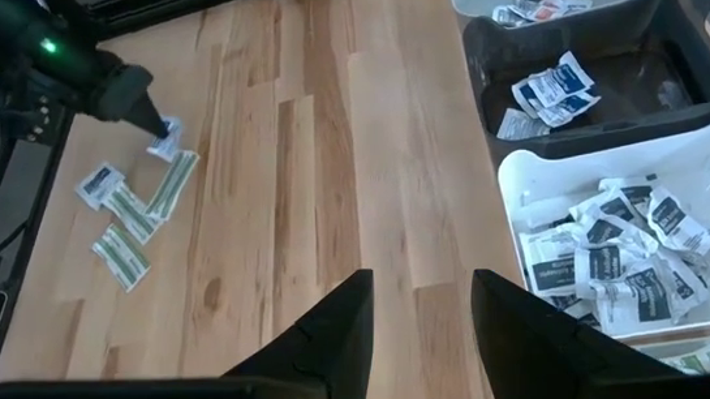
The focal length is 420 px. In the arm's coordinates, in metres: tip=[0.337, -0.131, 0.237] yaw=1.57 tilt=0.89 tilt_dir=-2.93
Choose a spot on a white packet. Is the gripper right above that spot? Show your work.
White packet: at (683, 232)
Spot straight below the gripper: (482, 389)
Gap right in the image ≈ 0.158 m
Gap up in the image ≈ 0.100 m
Image right, in the arm's axes = (cos(yaw), sin(yaw)) = (cos(1.57), sin(1.57)) = (0.001, 1.000)
Image up, in the arm's axes = (-sin(yaw), cos(yaw)) = (-1.000, 0.001)
Move = gap right × image right + gap up × image up = 0.158 × (0.001, 1.000) + 0.100 × (-1.000, 0.001) = (-0.100, 0.158) m
New position = tip + move = (0.337, -0.131) + (-0.100, 0.158) = (0.237, 0.027) m
Length of the move = √((-0.100)² + 0.158²) = 0.187 m
Lined up (within 0.02 m)? 0.187 ≥ 0.02, so no
